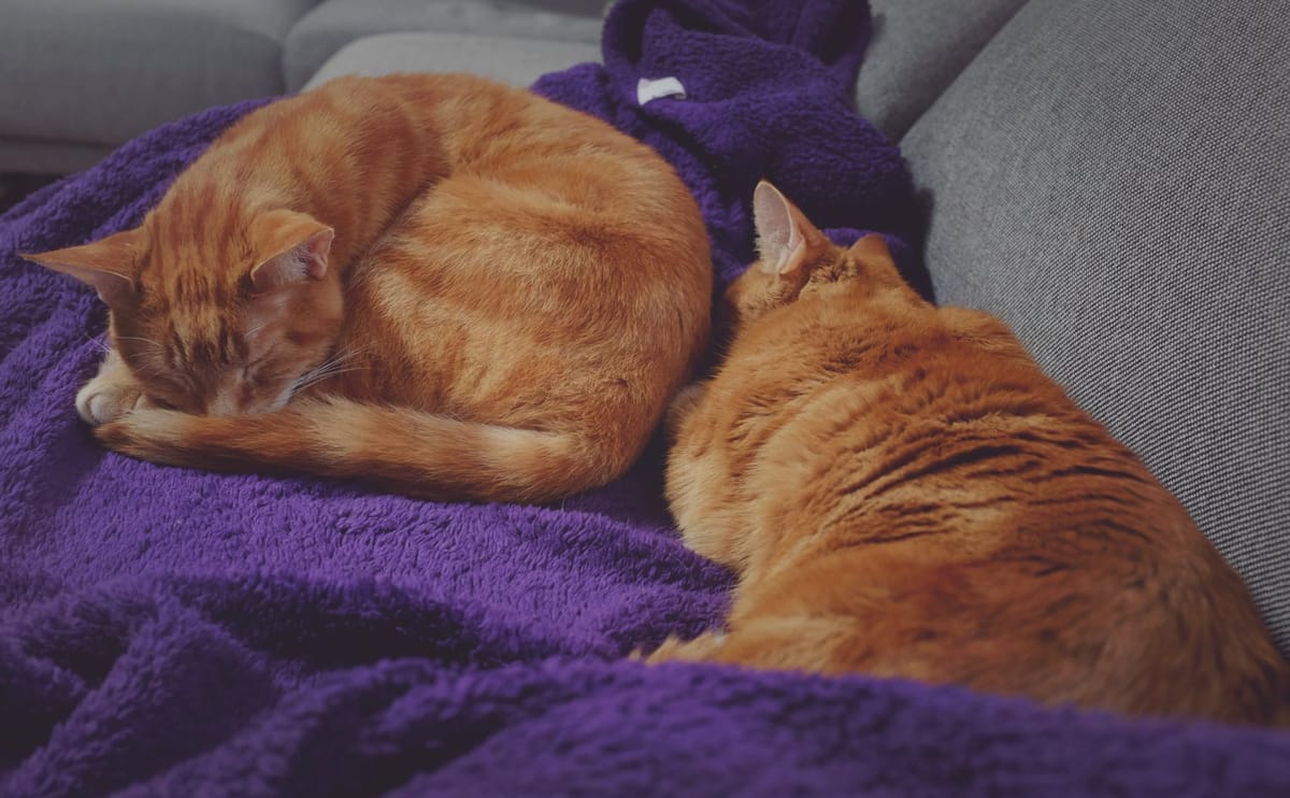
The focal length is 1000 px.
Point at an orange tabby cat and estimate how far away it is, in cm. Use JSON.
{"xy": [405, 297], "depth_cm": 60.6}
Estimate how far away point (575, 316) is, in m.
0.578
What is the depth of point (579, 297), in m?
0.584
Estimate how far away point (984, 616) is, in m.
0.406
